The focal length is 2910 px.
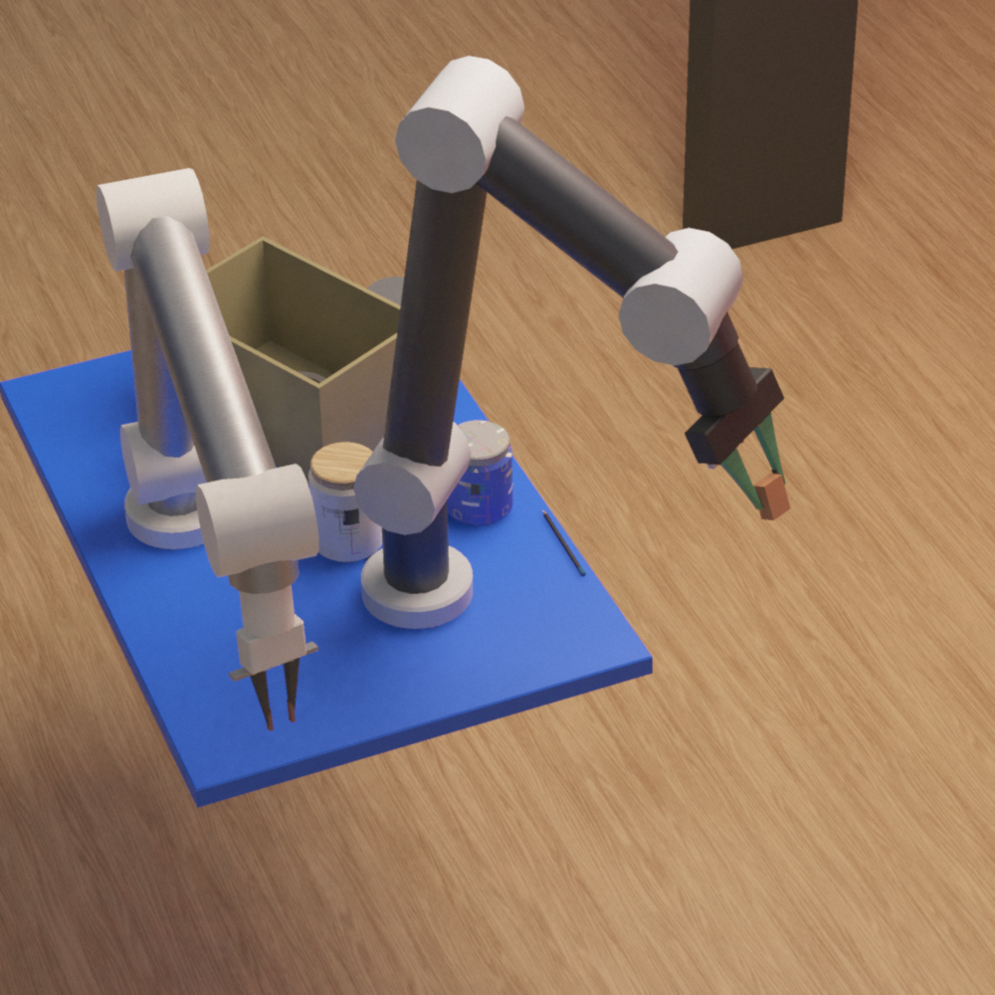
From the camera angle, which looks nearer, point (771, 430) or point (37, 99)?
point (771, 430)

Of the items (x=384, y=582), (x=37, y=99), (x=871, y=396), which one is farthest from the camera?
(x=37, y=99)

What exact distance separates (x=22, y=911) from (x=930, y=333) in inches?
80.37

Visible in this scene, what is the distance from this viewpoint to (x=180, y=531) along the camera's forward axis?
3.676 m

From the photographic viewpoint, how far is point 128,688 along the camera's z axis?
4.570m

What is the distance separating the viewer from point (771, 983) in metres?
4.074

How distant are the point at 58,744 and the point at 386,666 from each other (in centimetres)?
110.8

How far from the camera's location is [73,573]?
15.716 ft

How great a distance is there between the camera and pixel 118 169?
18.897 ft

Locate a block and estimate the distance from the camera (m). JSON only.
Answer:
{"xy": [772, 497], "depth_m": 3.301}

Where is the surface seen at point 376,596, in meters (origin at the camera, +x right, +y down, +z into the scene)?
(-0.148, 0.121, 3.568)

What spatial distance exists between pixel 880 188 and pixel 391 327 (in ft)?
6.783

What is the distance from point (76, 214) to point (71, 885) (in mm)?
1796

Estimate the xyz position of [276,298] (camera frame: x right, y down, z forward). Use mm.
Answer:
(-304, -272, 3989)

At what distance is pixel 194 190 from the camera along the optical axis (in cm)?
339.4

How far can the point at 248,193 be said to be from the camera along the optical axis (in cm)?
568.6

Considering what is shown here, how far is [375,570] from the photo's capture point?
3.606m

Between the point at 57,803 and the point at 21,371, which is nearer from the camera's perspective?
the point at 57,803
